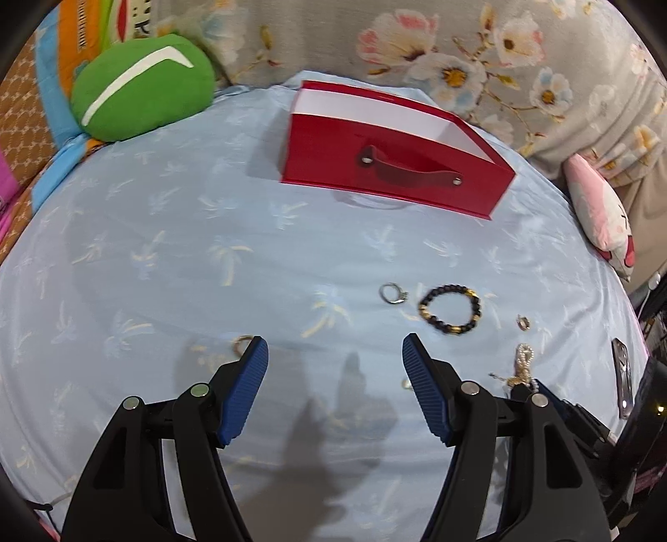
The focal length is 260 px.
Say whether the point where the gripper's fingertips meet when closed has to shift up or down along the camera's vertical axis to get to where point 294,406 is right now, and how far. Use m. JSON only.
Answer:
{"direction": "down", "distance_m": 0.056}

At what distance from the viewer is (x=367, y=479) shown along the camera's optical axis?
126 mm

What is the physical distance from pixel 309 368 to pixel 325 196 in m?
0.203

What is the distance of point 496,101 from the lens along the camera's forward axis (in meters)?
0.492

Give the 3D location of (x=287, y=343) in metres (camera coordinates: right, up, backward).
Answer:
(-0.034, -0.053, -0.180)

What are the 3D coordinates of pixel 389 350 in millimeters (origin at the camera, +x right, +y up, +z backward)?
(43, -63, -191)

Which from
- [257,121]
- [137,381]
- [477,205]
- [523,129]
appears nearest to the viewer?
[137,381]

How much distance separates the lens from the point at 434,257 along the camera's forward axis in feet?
0.879

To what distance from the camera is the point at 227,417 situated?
2.56 inches

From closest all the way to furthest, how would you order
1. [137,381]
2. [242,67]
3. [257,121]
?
[137,381] < [257,121] < [242,67]

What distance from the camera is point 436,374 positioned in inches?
3.31

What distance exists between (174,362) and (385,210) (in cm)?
27.3

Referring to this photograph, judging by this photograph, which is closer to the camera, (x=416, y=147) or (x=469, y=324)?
(x=469, y=324)

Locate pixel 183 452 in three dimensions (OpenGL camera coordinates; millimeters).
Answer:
(-39, -47, -45)

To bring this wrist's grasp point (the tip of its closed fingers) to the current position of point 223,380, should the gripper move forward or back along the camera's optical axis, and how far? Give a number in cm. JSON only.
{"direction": "back", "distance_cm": 5.0}

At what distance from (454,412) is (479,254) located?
277 mm

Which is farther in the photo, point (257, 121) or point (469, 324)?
point (257, 121)

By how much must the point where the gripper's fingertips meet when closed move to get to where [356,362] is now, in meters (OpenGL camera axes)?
(0.017, -0.033, -0.050)

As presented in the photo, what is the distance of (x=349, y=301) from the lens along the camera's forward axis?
0.699ft

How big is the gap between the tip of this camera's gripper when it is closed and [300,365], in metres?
0.058

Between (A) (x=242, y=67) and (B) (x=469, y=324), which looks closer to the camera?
(B) (x=469, y=324)

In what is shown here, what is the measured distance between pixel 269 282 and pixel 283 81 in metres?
0.579

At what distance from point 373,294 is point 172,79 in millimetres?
585

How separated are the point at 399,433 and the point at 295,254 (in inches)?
6.84

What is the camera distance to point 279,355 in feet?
0.571

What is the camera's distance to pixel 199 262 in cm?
20.9

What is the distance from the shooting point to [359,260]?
244 mm
